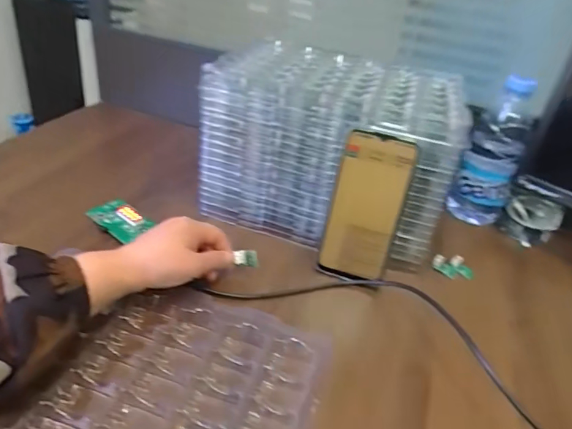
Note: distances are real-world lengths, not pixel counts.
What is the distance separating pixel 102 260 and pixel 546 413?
0.397m

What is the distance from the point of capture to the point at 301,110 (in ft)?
1.466

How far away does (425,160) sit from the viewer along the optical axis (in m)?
0.425

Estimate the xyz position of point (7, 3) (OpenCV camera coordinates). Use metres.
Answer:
(-0.954, -0.721, 1.498)

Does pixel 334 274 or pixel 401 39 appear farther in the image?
pixel 401 39

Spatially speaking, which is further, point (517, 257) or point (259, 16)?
point (259, 16)

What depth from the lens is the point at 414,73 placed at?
1.834ft

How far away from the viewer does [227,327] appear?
39.3 centimetres

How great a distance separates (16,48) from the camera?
1.587m

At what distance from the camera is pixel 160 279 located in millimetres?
388

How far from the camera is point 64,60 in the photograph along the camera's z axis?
5.193ft

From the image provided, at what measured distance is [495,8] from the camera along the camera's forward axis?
0.530 meters

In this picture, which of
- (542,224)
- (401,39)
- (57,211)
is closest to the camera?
(57,211)

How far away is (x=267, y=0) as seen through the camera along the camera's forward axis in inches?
28.46

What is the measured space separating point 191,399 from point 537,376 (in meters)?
0.313

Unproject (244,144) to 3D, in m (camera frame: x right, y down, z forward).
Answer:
(-0.047, -0.078, 0.490)

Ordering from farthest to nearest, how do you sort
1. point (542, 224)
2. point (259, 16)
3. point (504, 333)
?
point (259, 16) → point (542, 224) → point (504, 333)

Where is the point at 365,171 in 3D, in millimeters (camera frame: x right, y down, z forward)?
(81, -43, 441)

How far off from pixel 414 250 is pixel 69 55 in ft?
5.073

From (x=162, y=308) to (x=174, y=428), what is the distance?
117 mm

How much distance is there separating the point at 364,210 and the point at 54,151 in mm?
420

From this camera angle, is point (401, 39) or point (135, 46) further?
point (135, 46)

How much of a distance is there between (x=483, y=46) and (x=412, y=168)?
26.9cm
